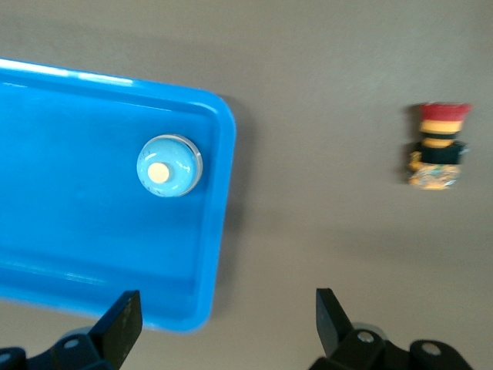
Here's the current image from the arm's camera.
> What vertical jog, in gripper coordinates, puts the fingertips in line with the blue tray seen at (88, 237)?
Down by 2.0 centimetres.
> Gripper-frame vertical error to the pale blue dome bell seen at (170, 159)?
Up by 7.1 centimetres.
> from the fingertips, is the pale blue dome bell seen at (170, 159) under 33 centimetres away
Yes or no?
Yes.
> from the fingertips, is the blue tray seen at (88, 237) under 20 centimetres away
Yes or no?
No.
